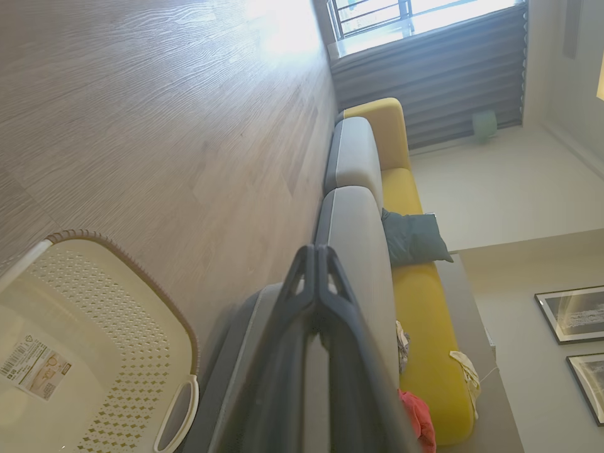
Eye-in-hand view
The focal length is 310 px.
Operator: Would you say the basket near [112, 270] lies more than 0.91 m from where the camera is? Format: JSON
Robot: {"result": false}
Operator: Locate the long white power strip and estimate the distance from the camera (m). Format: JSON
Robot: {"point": null, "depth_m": null}
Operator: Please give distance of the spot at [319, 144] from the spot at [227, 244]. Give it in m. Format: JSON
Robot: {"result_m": 1.46}
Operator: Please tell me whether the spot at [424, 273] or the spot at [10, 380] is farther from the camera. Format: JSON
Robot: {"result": "spot at [424, 273]"}
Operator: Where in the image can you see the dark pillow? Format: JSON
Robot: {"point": [414, 236]}
